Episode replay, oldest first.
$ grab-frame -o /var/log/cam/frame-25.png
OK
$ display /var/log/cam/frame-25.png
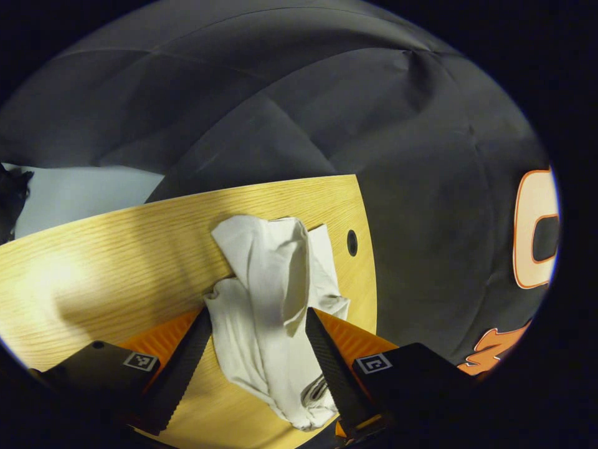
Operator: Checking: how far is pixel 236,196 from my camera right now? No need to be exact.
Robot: It's about 18 cm away.
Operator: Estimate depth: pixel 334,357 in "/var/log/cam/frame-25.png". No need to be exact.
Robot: Around 8 cm.
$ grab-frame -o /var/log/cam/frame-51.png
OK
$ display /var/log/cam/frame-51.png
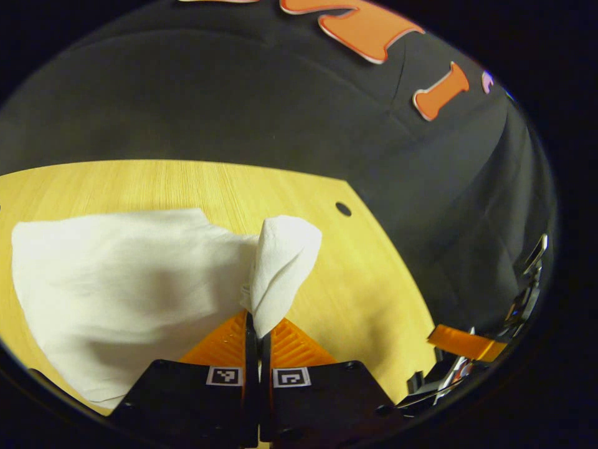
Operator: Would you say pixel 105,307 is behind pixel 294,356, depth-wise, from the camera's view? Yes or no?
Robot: Yes
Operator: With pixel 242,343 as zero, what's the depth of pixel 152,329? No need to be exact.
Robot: by 5 cm
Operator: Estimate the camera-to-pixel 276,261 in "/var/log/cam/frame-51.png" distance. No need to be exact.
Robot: I'd say 11 cm.
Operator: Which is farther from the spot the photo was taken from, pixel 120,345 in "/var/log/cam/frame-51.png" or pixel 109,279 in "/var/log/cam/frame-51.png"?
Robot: Pixel 109,279 in "/var/log/cam/frame-51.png" is further away.
